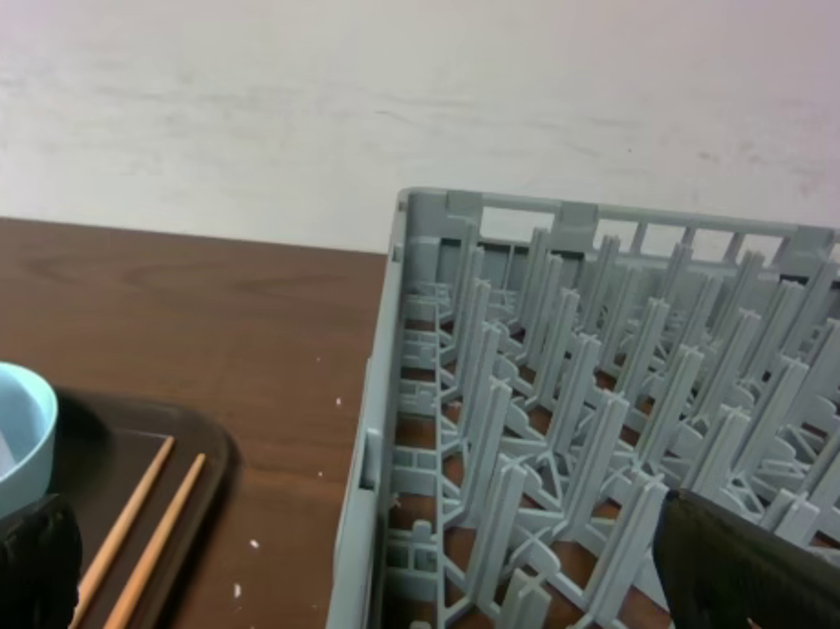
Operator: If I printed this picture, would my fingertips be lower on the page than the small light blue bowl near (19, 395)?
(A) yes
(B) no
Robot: A
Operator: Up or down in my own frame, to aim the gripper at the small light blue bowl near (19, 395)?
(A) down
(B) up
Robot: A
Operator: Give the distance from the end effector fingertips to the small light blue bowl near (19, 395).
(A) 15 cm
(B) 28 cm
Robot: B
